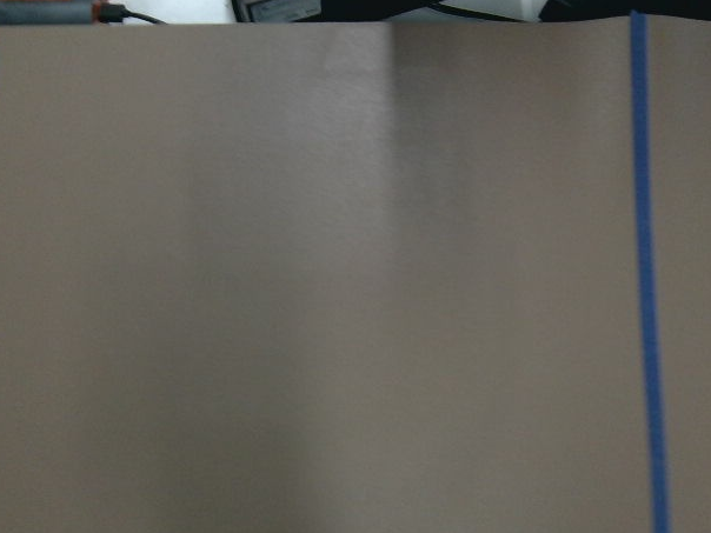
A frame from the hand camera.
Does the surface at (451,375) sit beyond the 0.51 meters mark from the camera? Format: JSON -> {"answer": false}
The surface at (632,102) — depth in meters? Format: JSON -> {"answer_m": 0.335}
How distant is the surface at (168,64) from the surface at (425,413) in meters? Format: JSON -> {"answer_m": 0.260}
Along the viewing direction, how far away is the surface at (271,310) in meters? Format: JSON -> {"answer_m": 0.316}
If I'm looking through this camera, how far away is the surface at (691,130) in meters? Format: JSON -> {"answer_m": 0.333}
Quick check: how far is the surface at (271,310) from the surface at (400,182) in meters? Format: JSON -> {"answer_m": 0.107}
